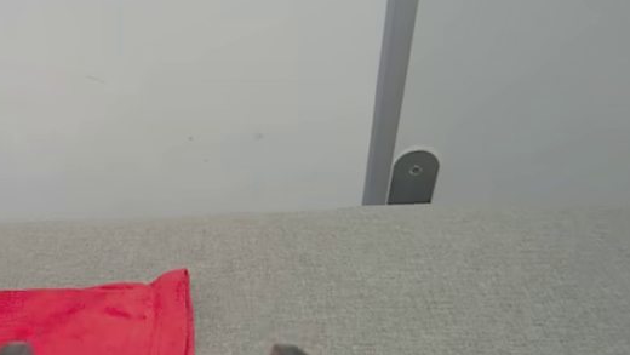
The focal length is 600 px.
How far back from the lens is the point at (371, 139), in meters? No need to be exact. Maybe 0.59 m.
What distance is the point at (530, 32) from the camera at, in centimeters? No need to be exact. Depth: 60 cm.
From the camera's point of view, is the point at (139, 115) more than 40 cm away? Yes
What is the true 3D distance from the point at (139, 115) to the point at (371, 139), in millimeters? Roughly 212 mm.
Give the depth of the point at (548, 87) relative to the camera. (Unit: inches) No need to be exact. The camera is 25 in from the point at (548, 87).
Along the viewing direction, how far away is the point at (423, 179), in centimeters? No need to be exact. 65 cm.
